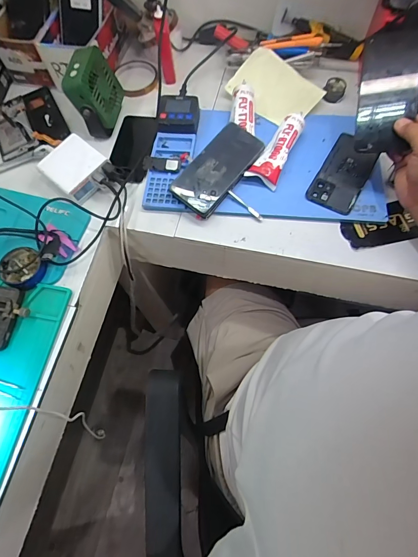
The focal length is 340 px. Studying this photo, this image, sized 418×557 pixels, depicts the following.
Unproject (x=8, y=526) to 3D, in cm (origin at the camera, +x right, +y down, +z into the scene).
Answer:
(-26.4, 32.7, 44.3)

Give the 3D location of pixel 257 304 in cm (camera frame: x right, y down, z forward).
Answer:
(9.4, 5.1, 64.7)

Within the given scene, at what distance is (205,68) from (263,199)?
1.005 ft

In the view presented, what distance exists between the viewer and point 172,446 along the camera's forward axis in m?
0.508

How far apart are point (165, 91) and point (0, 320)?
513 mm

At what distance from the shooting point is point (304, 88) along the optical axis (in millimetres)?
620

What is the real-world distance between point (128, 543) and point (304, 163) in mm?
1143

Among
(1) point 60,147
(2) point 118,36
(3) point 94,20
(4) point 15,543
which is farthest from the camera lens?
(2) point 118,36

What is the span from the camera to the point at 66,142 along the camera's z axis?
0.555 metres

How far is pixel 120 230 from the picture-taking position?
548mm

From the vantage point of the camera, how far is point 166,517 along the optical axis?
0.462 m

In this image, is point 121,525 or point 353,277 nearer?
point 353,277

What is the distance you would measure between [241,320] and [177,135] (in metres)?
0.346

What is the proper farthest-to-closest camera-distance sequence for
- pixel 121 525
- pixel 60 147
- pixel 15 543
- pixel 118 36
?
1. pixel 121 525
2. pixel 118 36
3. pixel 60 147
4. pixel 15 543

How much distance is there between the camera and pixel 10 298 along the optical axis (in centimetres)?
46.6

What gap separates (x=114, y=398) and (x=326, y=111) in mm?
1060

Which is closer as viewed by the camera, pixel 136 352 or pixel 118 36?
pixel 118 36

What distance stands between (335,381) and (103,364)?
44.56 inches

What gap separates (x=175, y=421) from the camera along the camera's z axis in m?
0.523

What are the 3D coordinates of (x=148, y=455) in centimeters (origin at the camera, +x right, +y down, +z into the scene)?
(-8.9, 26.2, 49.7)

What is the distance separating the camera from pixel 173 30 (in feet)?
2.187

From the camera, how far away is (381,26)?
0.560 m

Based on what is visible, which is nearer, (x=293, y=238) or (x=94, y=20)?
(x=293, y=238)
